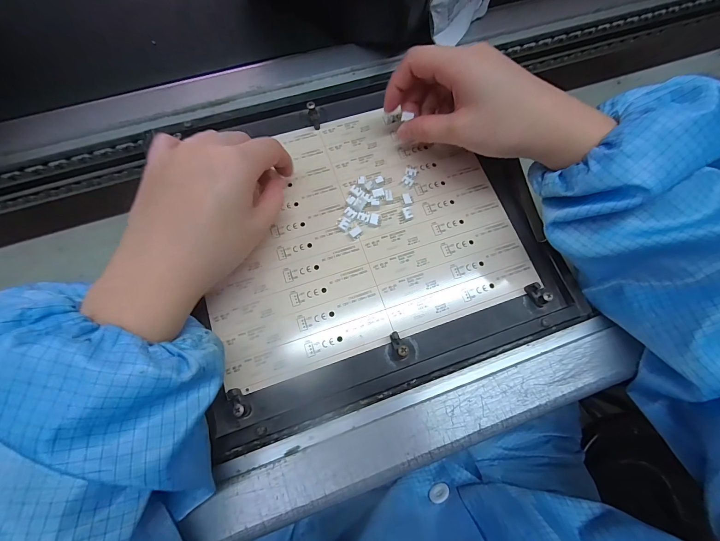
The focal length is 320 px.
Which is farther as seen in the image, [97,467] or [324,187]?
[324,187]

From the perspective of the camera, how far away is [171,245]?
172 millimetres

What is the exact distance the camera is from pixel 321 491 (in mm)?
206

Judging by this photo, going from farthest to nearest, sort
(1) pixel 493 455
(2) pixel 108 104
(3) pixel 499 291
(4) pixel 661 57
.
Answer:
(4) pixel 661 57 → (1) pixel 493 455 → (2) pixel 108 104 → (3) pixel 499 291

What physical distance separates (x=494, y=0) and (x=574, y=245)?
298mm

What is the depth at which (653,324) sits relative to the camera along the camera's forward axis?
21.3 centimetres

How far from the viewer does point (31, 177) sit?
0.937ft

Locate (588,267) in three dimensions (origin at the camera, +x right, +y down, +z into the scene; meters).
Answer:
(0.164, -0.002, 0.230)

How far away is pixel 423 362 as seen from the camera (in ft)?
0.793

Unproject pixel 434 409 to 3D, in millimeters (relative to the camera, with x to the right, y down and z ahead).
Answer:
(52, 97, 224)

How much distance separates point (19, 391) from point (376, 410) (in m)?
0.186

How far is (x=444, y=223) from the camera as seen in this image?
277 millimetres

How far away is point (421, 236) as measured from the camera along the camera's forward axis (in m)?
0.272

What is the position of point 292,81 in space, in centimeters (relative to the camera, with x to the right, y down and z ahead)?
(-6.5, -18.2, 30.9)

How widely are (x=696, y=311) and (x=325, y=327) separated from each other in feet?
0.782

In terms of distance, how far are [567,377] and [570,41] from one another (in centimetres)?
36.0

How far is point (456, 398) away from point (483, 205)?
0.164 metres

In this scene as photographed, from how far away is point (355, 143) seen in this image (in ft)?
0.979

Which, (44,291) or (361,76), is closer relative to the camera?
(44,291)

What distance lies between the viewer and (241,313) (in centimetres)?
24.8

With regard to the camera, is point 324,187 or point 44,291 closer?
point 44,291

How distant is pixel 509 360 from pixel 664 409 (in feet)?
0.427

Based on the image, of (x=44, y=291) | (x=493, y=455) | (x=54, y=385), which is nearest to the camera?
(x=54, y=385)
